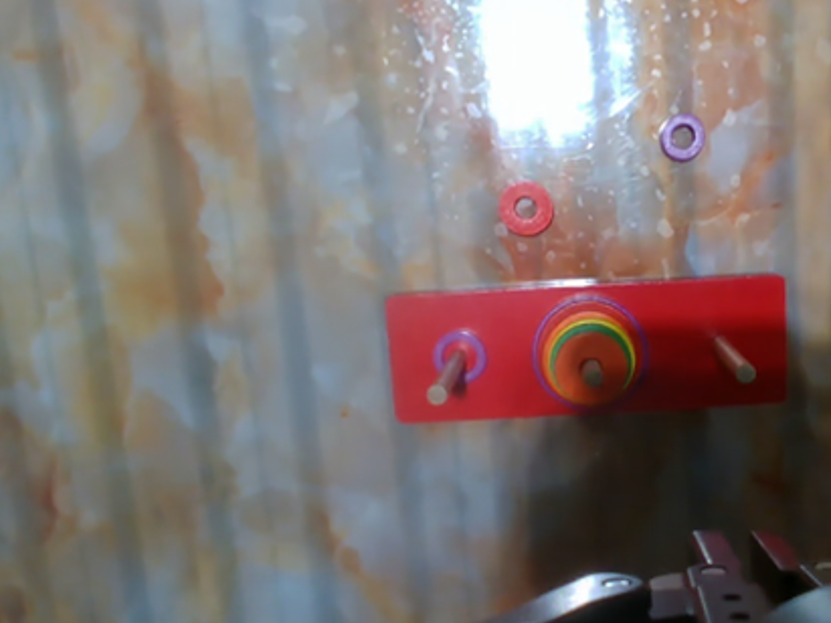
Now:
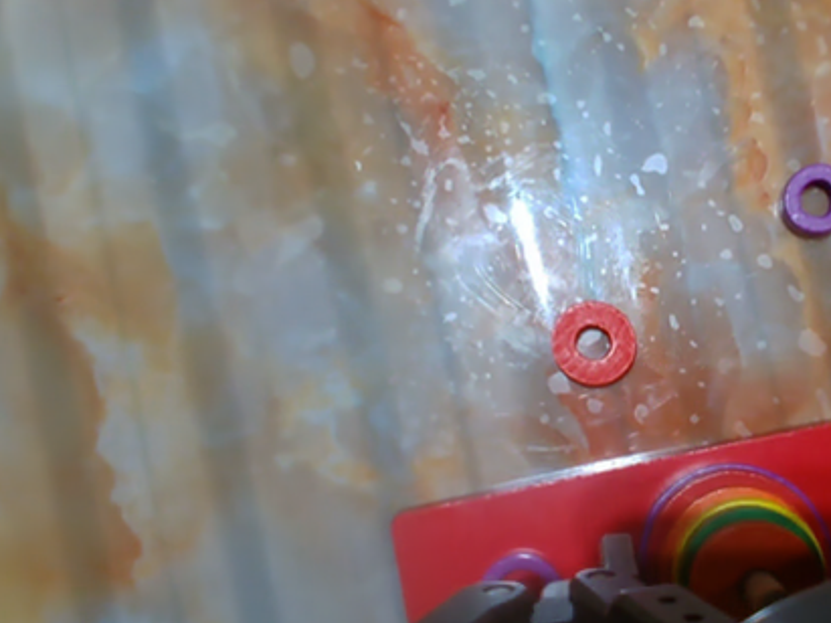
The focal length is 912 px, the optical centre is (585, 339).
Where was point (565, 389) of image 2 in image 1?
[504, 234]
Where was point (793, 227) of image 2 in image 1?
[665, 152]
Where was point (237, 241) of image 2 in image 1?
[300, 101]
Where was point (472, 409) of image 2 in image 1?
[443, 237]
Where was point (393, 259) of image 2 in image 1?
[402, 130]
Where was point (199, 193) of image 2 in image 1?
[277, 64]
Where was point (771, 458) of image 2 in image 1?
[623, 297]
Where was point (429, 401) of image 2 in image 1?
[416, 227]
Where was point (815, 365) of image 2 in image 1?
[665, 242]
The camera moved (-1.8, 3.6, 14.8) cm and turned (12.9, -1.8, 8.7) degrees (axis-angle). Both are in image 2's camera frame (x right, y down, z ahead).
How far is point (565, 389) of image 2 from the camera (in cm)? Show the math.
Match in image 1: (504, 234)
Lens distortion: small
Corrected for the turn = (504, 234) rotated by (-12.9, 1.8, -8.7) degrees = (533, 451)
Disparity in y = 451 - 389 = 62 px
Pixels from centre = 451 - 339 = 112 px
Depth = (focal length · move down - pixels from centre · move ahead) / disparity = (912 · 3.6 - 112 · 14.8) / 62 = (3283.2 - 1657.6) / 62 = 1625.6 / 62 = 26.2 cm
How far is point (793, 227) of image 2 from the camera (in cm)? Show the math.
Match in image 1: (665, 152)
Lens distortion: small
Corrected for the turn = (665, 152) rotated by (-12.9, 1.8, -8.7) degrees = (679, 347)
Disparity in y = 347 - 227 = 120 px
Pixels from centre = 347 - 339 = 8 px
Depth = (focal length · move down - pixels from centre · move ahead) / disparity = (912 · 3.6 - 8 · 14.8) / 120 = (3283.2 - 118.4) / 120 = 3164.8 / 120 = 26.4 cm
